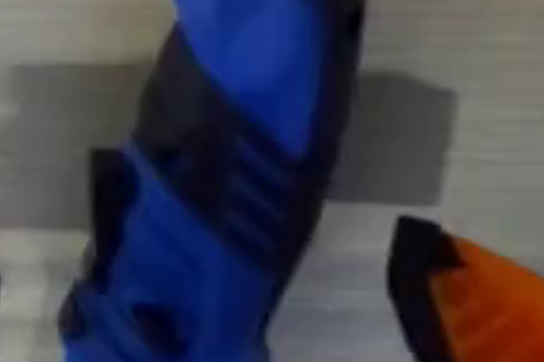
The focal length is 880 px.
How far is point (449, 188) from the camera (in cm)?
23.1
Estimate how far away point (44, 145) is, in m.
0.222
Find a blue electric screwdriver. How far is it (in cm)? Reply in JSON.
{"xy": [209, 183], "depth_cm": 18.7}
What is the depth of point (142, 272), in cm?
20.0
